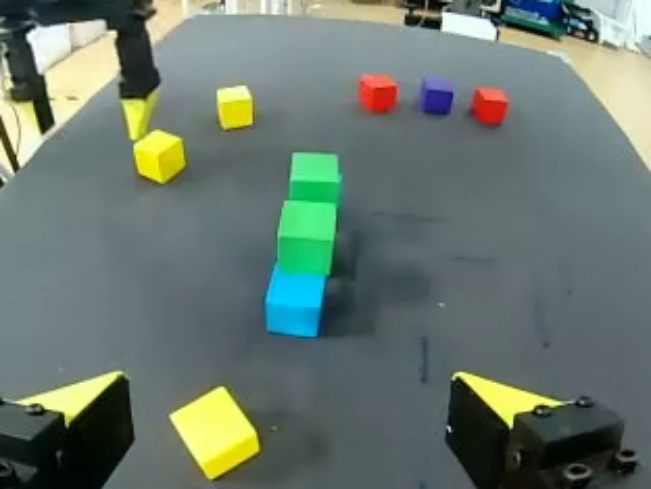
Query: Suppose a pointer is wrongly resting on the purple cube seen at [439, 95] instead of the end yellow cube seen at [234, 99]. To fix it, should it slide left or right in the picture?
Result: left
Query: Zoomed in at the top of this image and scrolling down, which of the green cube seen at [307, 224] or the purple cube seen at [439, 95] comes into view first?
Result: the purple cube
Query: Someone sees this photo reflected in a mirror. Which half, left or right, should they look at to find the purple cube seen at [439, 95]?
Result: left
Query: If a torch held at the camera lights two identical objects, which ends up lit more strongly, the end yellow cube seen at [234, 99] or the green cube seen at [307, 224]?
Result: the green cube
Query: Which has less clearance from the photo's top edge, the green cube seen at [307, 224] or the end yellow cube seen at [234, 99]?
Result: the end yellow cube
